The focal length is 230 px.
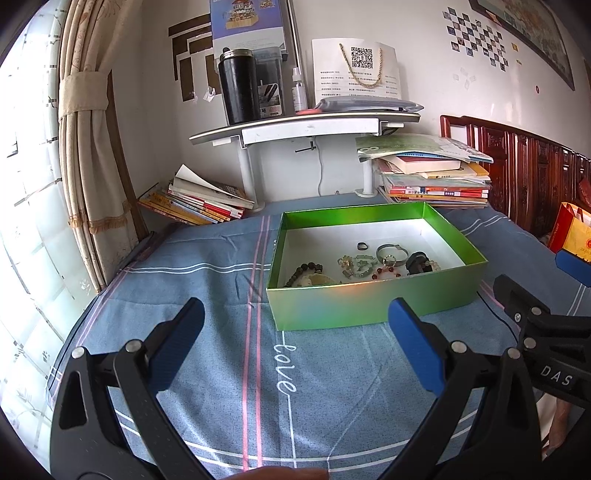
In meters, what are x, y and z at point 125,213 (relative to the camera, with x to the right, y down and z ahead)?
(-0.402, -0.050, 0.427)

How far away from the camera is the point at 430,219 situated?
1.196 feet

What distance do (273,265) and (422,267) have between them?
0.221 metres

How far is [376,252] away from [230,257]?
27.5 cm

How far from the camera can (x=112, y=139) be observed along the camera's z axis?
38.5 centimetres

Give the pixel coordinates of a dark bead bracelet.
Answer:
(307,268)

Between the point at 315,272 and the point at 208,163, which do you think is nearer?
the point at 315,272

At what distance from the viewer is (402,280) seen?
8.54 inches

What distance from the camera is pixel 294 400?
0.181 meters

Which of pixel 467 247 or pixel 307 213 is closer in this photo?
pixel 467 247

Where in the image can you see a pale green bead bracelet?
[357, 264]

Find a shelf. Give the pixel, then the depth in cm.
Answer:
(307,127), 35.8 cm

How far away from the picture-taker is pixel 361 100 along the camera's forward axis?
384 millimetres

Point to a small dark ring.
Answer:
(363,246)

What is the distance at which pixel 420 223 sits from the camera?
0.399m

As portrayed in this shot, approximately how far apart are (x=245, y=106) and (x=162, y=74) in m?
0.432

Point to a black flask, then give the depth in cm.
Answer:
(238, 87), 35.3 cm

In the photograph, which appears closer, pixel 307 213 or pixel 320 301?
pixel 320 301

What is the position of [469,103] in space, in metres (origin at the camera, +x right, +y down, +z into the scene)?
(0.665, -0.498, 0.562)

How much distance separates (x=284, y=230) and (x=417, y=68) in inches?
27.81

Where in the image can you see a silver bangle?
(392, 253)

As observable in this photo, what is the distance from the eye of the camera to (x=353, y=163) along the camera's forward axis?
66.6 centimetres

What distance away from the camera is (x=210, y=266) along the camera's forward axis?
0.404 meters
